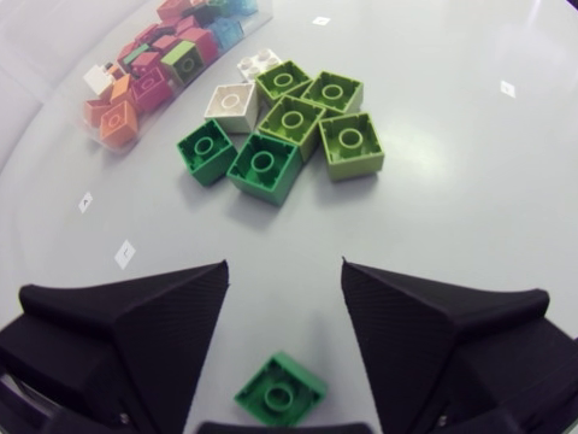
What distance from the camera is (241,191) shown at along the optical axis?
0.568 ft

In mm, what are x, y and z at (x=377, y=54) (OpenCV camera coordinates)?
(77, -138, 196)

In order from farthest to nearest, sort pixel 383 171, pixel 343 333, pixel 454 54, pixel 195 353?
pixel 454 54, pixel 383 171, pixel 343 333, pixel 195 353

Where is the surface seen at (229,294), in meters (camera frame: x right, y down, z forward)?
(-0.034, 0.045, 0.151)

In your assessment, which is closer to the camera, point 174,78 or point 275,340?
point 275,340

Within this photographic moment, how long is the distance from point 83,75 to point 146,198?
10.6 centimetres

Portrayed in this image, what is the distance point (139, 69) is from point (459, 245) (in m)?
0.255

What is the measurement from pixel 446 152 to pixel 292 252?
11.9cm

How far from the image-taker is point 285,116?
0.162 m

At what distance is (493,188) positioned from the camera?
14.0 centimetres

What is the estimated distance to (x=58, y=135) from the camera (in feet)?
0.869

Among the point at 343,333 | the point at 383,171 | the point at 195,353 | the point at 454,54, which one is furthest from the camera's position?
the point at 454,54

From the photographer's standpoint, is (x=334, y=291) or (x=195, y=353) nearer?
(x=195, y=353)

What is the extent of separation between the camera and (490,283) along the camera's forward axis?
0.402 feet

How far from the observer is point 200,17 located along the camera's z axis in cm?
18.0

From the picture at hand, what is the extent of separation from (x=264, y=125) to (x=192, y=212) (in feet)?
0.244

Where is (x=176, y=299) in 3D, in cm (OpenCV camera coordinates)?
(-2.9, 2.2, 6.5)

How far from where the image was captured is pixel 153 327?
0.053m

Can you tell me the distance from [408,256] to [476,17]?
30.5cm

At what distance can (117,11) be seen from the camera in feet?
1.188

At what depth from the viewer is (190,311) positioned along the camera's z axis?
2.90 inches

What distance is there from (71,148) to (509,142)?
17.09 inches

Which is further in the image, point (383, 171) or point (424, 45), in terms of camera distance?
point (424, 45)
